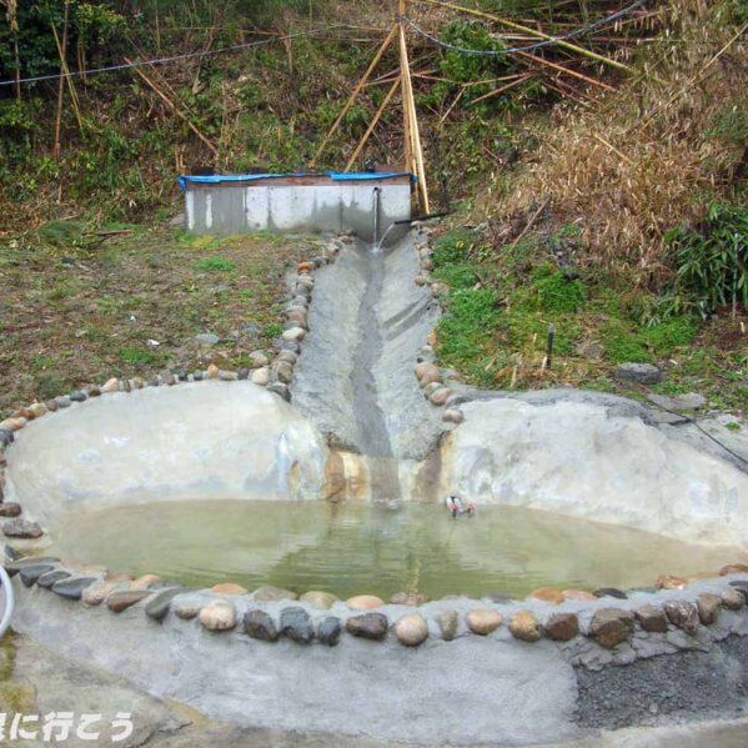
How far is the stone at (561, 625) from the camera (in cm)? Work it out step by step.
Edges: (543, 627), (579, 627)
Real span ≈ 16.1 cm
Apparent span = 579 - 543 = 36 px
Focal length ≈ 1010 px
Depth = focal length * real span / apparent span = 1010 * 16.1 / 36 = 451.7 cm
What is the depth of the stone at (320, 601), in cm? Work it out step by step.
Edges: (300, 595), (332, 606)
Real span ≈ 16.4 cm
Apparent span = sqrt((332 - 300)^2 + (606 - 595)^2) = 34 px
Depth = focal length * real span / apparent span = 1010 * 16.4 / 34 = 487.2 cm
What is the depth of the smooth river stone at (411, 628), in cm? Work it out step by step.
Edges: (394, 630), (428, 630)
Real span ≈ 12.5 cm
Apparent span = 428 - 394 = 34 px
Depth = focal length * real span / apparent span = 1010 * 12.5 / 34 = 371.3 cm
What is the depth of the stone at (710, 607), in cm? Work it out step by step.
Edges: (707, 592), (707, 625)
Real span ≈ 12.5 cm
Apparent span = 625 - 592 = 33 px
Depth = focal length * real span / apparent span = 1010 * 12.5 / 33 = 382.6 cm
